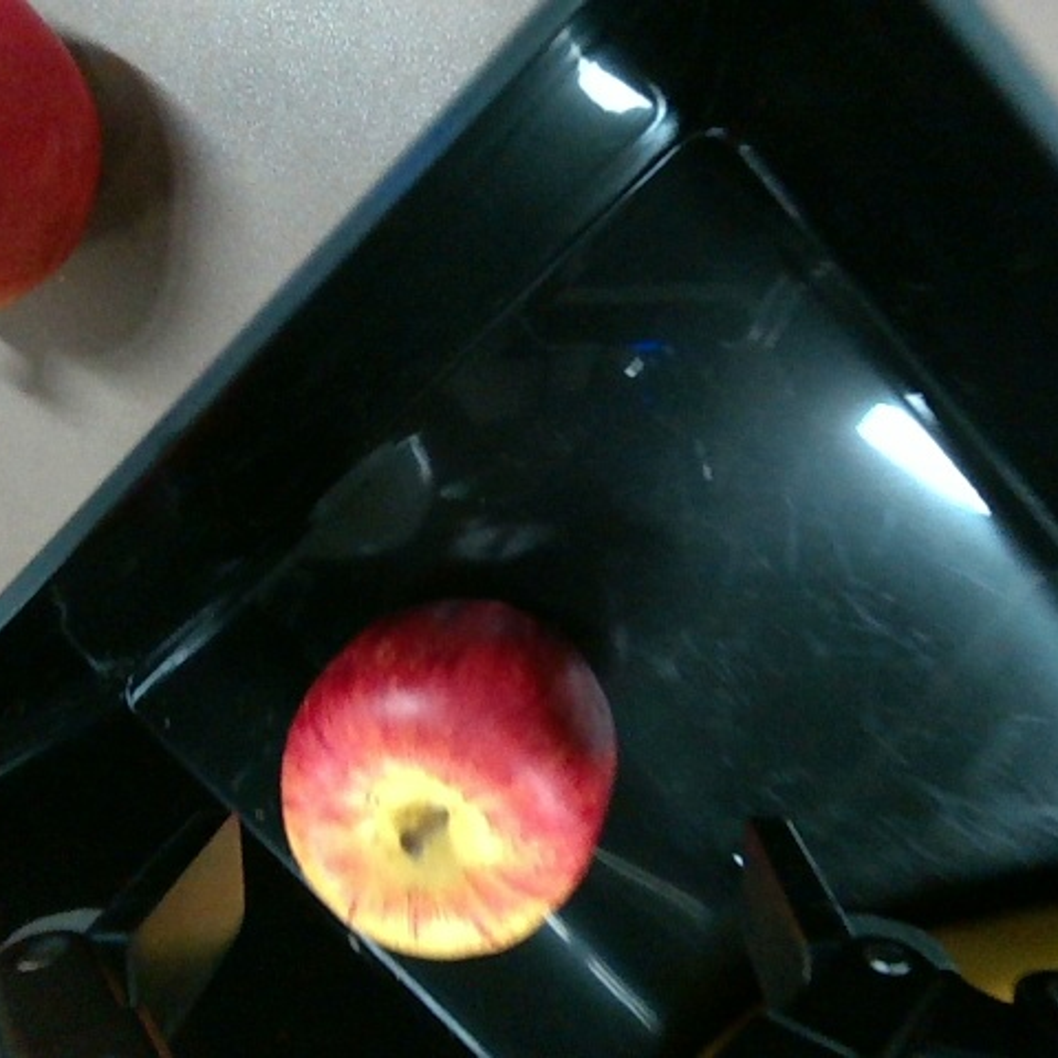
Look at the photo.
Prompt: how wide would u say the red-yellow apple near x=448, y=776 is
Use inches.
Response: About 2.6 inches.

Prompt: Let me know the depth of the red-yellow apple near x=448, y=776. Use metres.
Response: About 0.161 metres.

